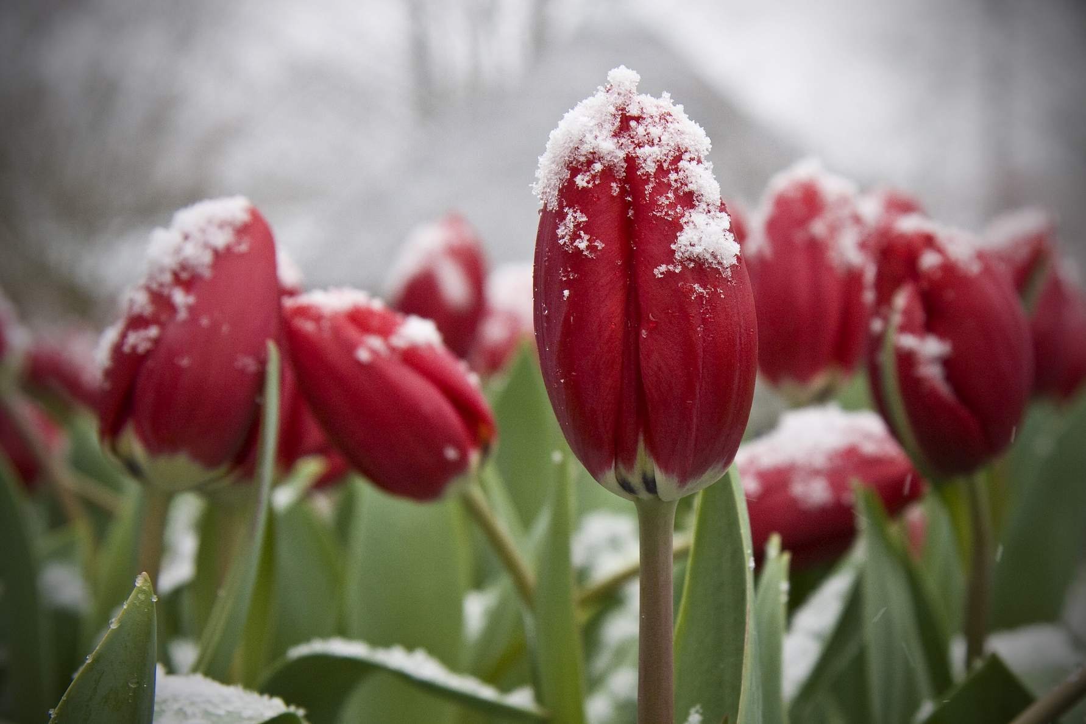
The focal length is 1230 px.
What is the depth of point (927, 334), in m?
0.255
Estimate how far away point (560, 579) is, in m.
0.239
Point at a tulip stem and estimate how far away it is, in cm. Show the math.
Position in the image: (977, 569)
Edge pixels: (969, 669), (982, 473)
Size in pixels = sqrt((982 - 969)**2 + (669 - 473)**2) = 196 px
True size ~ 4.2 cm
Distance = focal length * true size / size in pixels = 1230 * 4.2 / 196 = 26.4 cm
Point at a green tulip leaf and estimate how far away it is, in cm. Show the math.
Position in the image: (252, 550)
Edge pixels: (216, 677), (275, 345)
Size in pixels = sqrt((275 - 216)**2 + (677 - 345)**2) = 337 px
True size ~ 6.2 cm
Distance = focal length * true size / size in pixels = 1230 * 6.2 / 337 = 22.6 cm
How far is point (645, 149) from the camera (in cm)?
18.1
